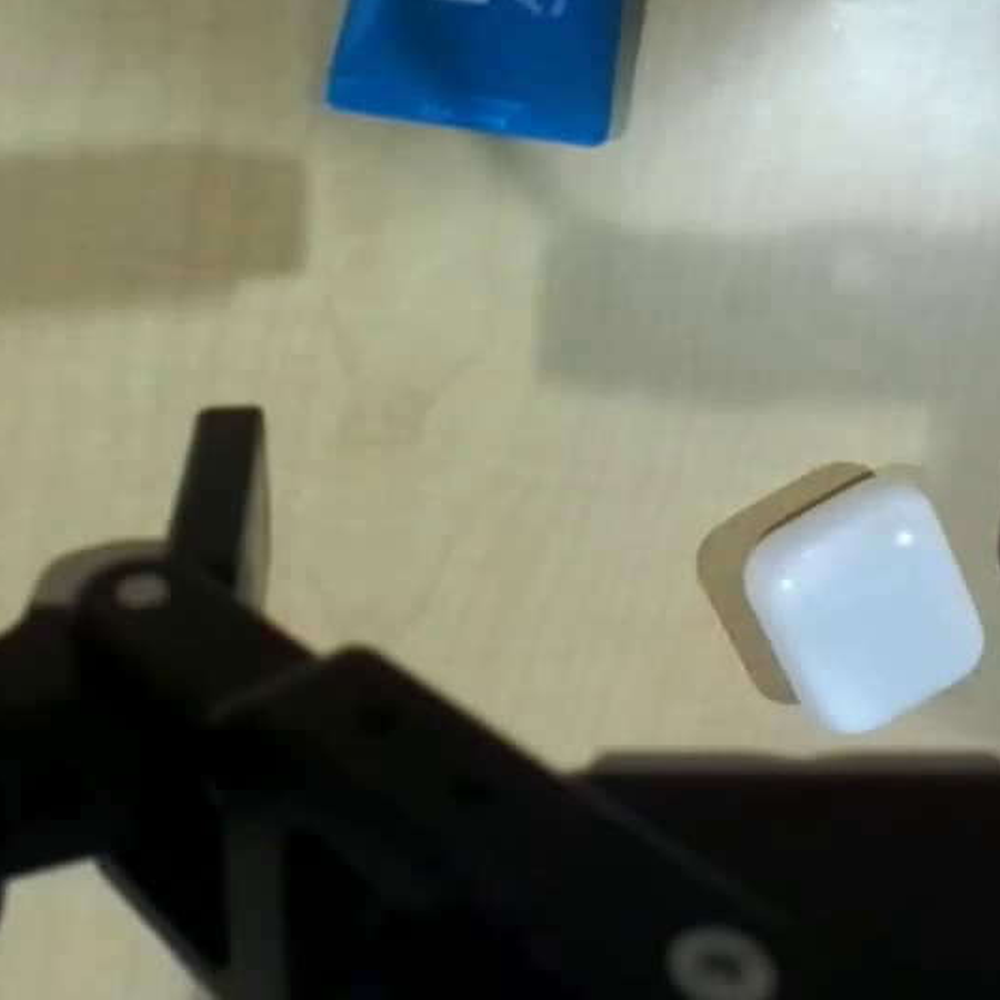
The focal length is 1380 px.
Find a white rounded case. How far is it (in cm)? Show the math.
Location: (862, 605)
Edge pixels: (812, 505), (918, 703)
Span in the image = √((918 - 812)² + (703 - 505)²) = 225 px
True span ≈ 5.2 cm
Depth = focal length × true span / span in the image = 1380 × 5.2 / 225 = 31.9 cm
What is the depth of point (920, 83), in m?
0.280
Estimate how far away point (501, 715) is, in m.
0.309
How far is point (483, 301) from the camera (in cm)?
28.0
